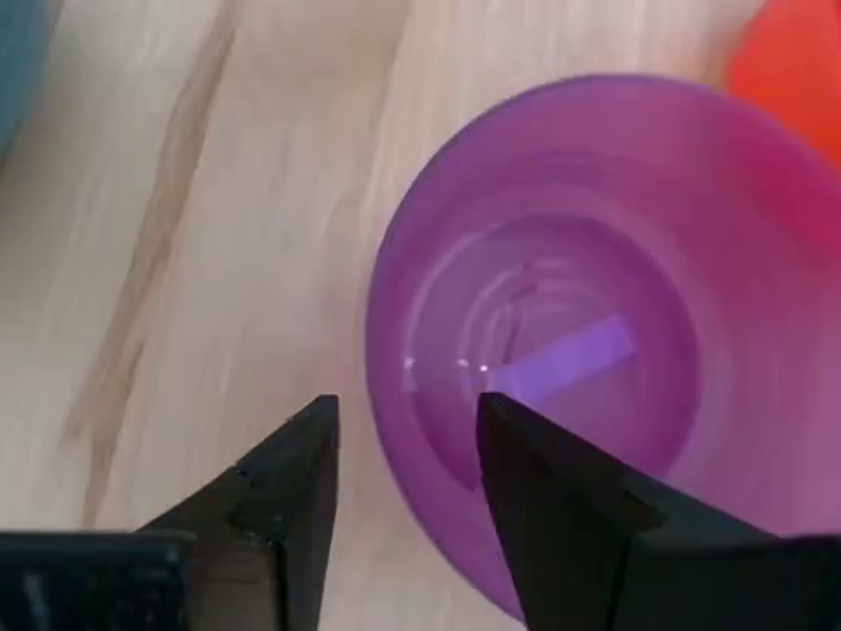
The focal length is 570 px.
1. How far to go forward till I'm level with the translucent purple bowl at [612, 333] in mm? Leave out the unit.
39
2. What's the horizontal offset of the translucent purple bowl from the tool tip in this view in mm?
right by 56
